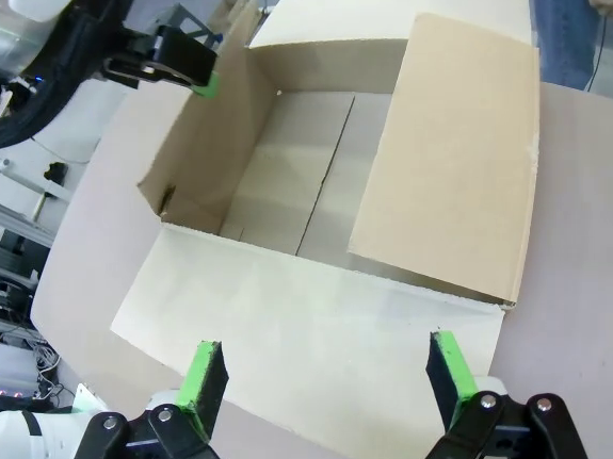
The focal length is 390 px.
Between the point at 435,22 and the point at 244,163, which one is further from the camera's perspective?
the point at 244,163

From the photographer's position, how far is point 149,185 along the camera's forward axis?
37.5 centimetres

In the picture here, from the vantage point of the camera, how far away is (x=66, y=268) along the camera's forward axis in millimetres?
608

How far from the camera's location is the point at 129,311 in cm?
35.5

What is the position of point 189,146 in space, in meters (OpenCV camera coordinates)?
(-0.131, -0.093, 0.412)

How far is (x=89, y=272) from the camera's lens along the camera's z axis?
1.887ft

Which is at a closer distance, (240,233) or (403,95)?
(403,95)

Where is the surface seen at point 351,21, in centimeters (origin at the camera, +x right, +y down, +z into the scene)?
(5.1, -24.1, 40.2)

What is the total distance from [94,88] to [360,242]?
3.053 metres

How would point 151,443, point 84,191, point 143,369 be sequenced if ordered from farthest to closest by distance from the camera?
point 84,191
point 143,369
point 151,443

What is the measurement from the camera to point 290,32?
43.6 cm

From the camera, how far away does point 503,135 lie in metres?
0.261

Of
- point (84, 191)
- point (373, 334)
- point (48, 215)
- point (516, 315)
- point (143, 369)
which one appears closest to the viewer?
point (373, 334)

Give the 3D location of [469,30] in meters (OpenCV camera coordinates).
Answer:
(0.145, -0.178, 0.292)

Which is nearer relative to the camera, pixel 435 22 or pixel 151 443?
pixel 151 443

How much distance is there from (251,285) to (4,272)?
1781 mm

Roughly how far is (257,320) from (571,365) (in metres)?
0.285

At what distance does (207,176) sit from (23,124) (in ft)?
0.916

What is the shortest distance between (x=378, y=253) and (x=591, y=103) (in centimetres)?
34.2

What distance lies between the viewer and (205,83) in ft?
0.877

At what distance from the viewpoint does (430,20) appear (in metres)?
0.301

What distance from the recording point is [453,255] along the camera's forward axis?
241 mm

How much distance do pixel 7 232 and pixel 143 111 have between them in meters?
1.918
